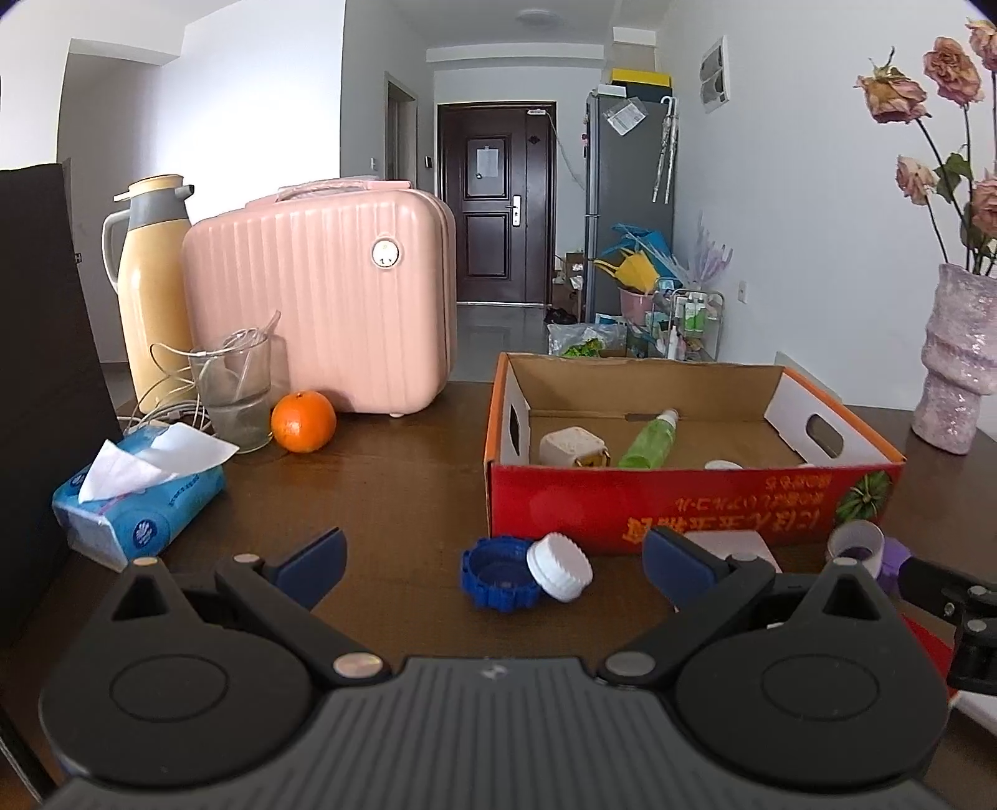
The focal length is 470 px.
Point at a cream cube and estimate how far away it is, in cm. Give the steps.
Location: (572, 449)
Opposite edges: (539, 447), (606, 447)
Span in the image = 606 - 539 = 67 px
Physical span ≈ 5.6 cm
Depth = focal length × physical span / span in the image = 470 × 5.6 / 67 = 39.3 cm
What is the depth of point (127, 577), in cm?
6.8
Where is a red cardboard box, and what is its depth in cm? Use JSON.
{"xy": [684, 498], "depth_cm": 27.3}
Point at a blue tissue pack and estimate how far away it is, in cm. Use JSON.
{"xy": [138, 504], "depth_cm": 25.7}
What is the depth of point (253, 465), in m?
0.40
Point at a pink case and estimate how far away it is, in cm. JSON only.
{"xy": [323, 300], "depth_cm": 43.0}
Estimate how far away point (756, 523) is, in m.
0.28
